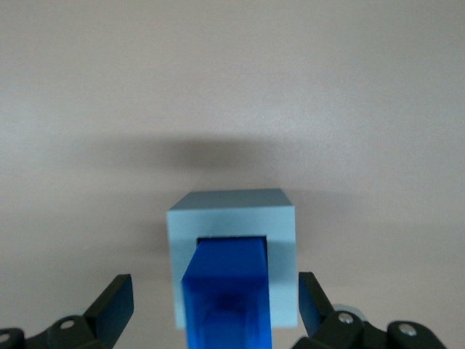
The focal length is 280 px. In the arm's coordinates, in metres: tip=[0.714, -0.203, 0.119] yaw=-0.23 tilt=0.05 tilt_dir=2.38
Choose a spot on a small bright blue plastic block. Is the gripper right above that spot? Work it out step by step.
Small bright blue plastic block: pixel (225, 280)
Spot straight below the gripper: (218, 271)
Offset right in the image ≈ 0.006 m
Offset up in the image ≈ 0.001 m
Image right, in the arm's axes = (cos(yaw), sin(yaw)) = (cos(-0.23), sin(-0.23)) = (0.974, -0.228)
Image up, in the arm's axes = (-sin(yaw), cos(yaw)) = (0.228, 0.974)
Move = offset right · image right + offset up · image up = 0.006 · (0.974, -0.228) + 0.001 · (0.228, 0.974) = (0.006, 0.000) m
Target = tip + move = (0.714, -0.203) + (0.006, 0.000) = (0.720, -0.203) m
Distance to move = √(0.006² + 0.000²) = 0.006 m
Lined up (within 0.02 m)? 0.006 < 0.02, so yes
